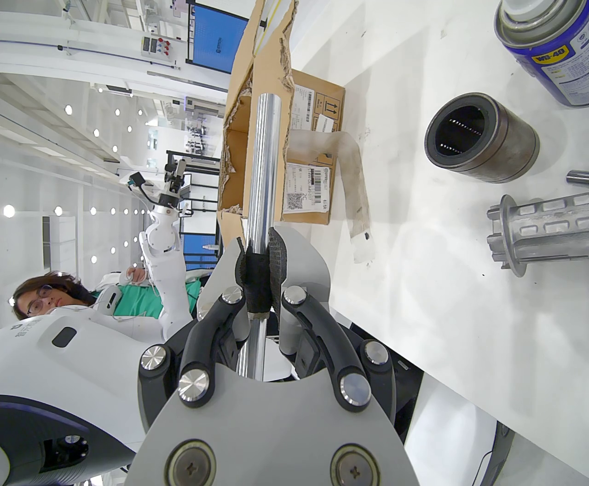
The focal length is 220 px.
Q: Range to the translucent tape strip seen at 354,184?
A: 35.0 centimetres
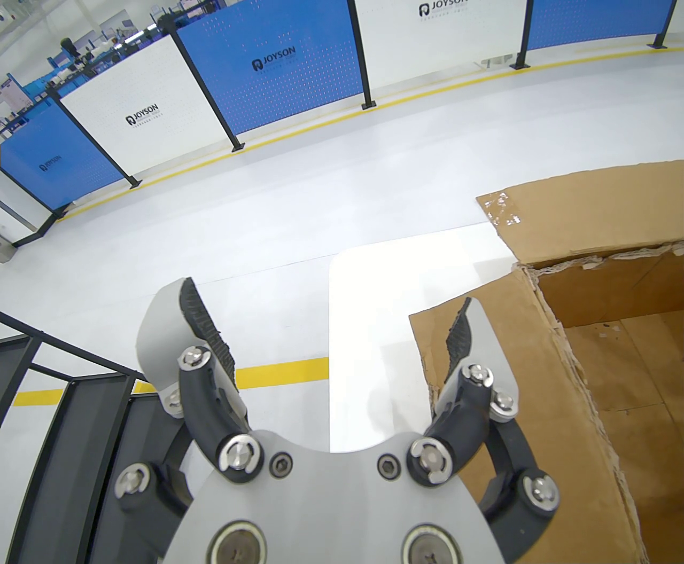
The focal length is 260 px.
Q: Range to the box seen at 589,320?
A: 31.5 centimetres
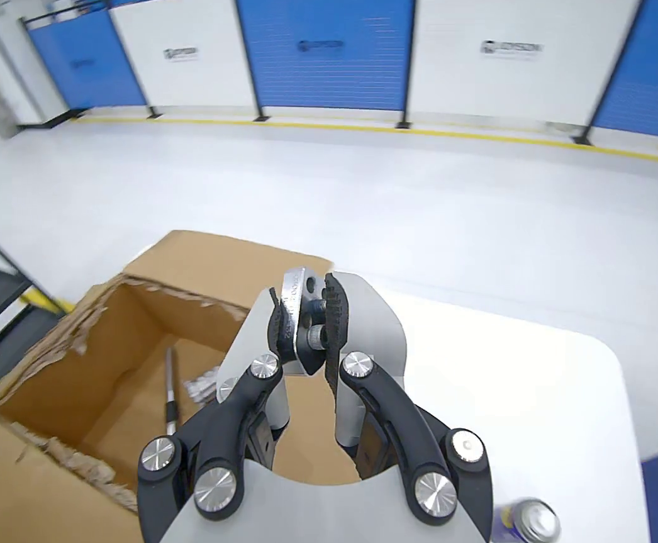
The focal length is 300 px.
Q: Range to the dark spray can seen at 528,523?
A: 27.0 centimetres
